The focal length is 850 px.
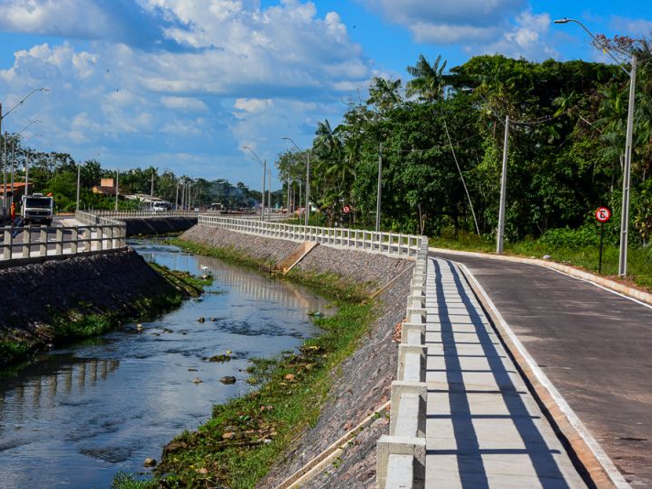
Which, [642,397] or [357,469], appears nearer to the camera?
[357,469]

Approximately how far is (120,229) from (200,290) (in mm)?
4776

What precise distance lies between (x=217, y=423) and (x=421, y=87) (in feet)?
197

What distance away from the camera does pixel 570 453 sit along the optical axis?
8699 millimetres

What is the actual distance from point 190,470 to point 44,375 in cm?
807

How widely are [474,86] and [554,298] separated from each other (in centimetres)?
4732

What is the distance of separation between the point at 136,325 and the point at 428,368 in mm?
18409

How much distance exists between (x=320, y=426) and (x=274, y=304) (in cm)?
2360

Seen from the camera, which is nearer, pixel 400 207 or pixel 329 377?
pixel 329 377

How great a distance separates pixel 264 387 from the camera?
1952 centimetres

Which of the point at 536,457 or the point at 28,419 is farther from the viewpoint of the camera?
the point at 28,419

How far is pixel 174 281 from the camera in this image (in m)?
41.6

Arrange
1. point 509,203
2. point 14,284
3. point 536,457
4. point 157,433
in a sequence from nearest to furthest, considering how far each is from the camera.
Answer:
point 536,457
point 157,433
point 14,284
point 509,203

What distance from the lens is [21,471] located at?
13292 millimetres

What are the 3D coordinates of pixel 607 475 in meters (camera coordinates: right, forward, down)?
(2.61, 7.89, 2.14)

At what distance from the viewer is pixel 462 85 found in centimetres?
7009

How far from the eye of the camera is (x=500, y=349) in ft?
49.1

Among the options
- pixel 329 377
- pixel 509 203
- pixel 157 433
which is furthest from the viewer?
pixel 509 203

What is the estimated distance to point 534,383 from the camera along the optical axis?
12163mm

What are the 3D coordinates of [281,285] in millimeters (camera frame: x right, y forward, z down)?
(-2478, 47358, 2273)

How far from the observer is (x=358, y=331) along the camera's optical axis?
93.0 feet

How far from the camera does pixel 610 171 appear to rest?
53.5m

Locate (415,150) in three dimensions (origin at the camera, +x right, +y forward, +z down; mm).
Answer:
(6684, 63646, -7028)
